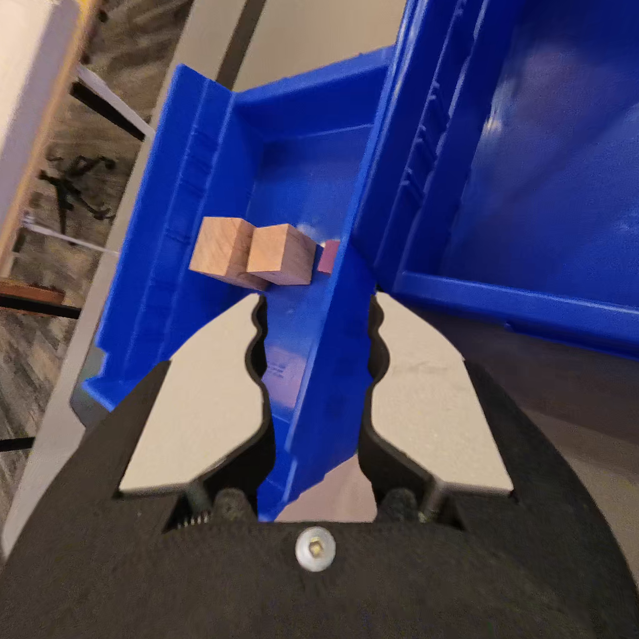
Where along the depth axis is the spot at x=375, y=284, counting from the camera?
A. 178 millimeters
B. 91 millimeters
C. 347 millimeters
A
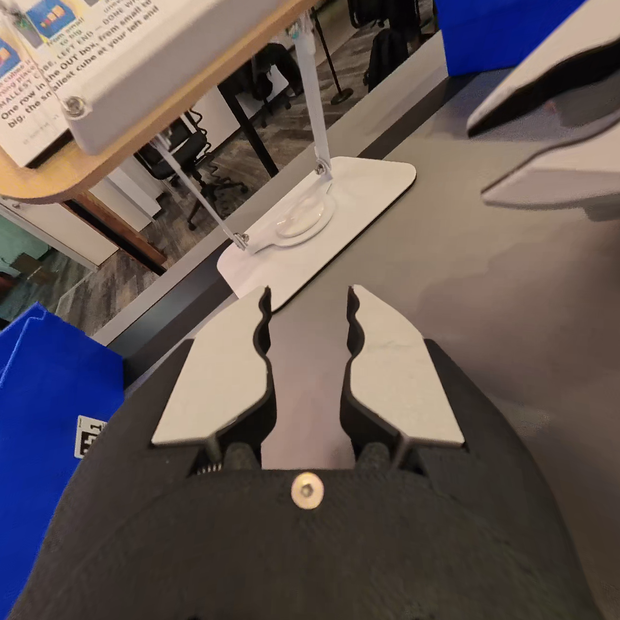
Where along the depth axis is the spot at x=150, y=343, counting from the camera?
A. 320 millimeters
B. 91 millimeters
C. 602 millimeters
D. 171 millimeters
A
